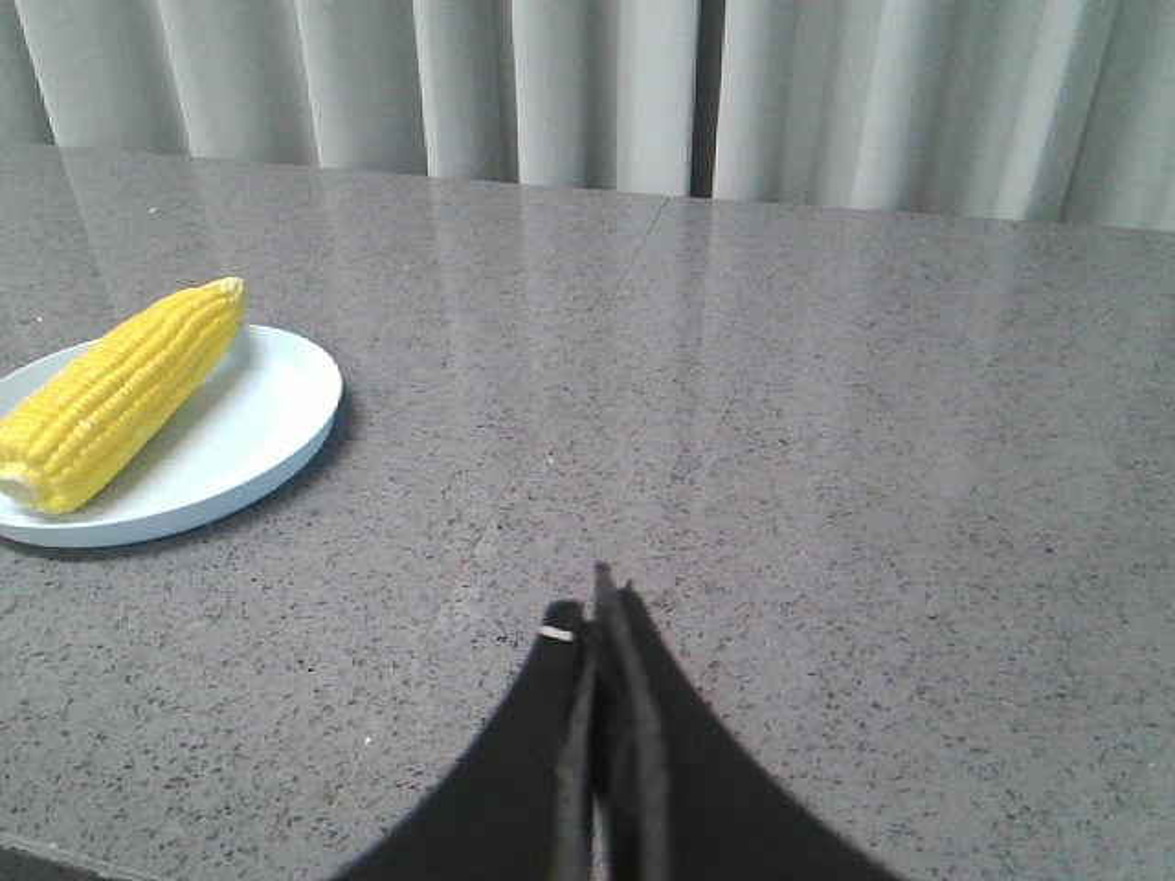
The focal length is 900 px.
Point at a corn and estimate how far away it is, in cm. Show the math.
Position in the image: (76, 432)
Edges: (89, 349), (158, 427)
Apparent span = sqrt((158 - 89)**2 + (427 - 349)**2) = 104 px
Real span ~ 5.0 cm
Distance from the camera = focal length * real span / apparent span = 900 * 5.0 / 104 = 43.3 cm
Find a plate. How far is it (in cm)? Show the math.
Position in the image: (259, 417)
Edges: (60, 546), (330, 358)
Apparent span = sqrt((330 - 60)**2 + (546 - 358)**2) = 329 px
Real span ~ 15.7 cm
Distance from the camera = focal length * real span / apparent span = 900 * 15.7 / 329 = 42.9 cm
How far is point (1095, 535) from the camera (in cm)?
39.3
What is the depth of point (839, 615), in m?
0.352
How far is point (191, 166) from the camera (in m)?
0.851
